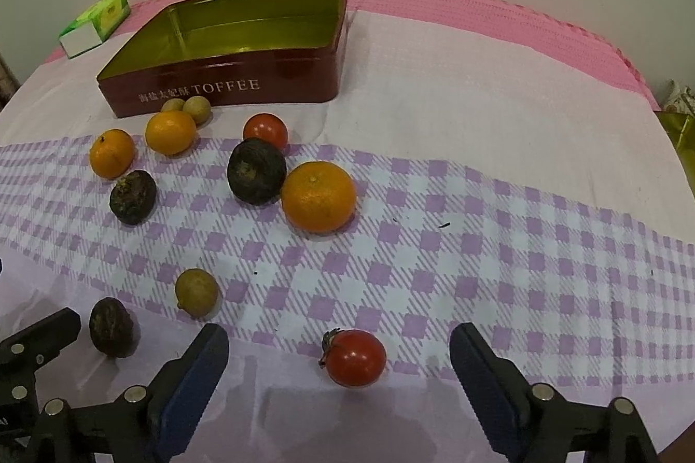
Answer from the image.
Which is the shorter object by length in real life, the red tomato at column 352, row 360 or the orange at column 317, row 194?
Answer: The red tomato.
For a robot that picked up the orange at column 317, row 194, which way would it carry it to reach the dark wrinkled fruit at column 133, row 196, left or right in the frame?
Answer: Left.
If the red tomato at column 352, row 360 stays put, which way does the dark wrinkled fruit at column 133, row 196 go to reach it, right or left?
Answer: Right.
Does the orange at column 317, row 194 need to move down or up in the image so that it reaches the red tomato at column 352, row 360?
Answer: Down.
which way does the red tomato at column 352, row 360 move in the image to get to the dark wrinkled fruit at column 133, row 196, up or down?
Answer: Up.
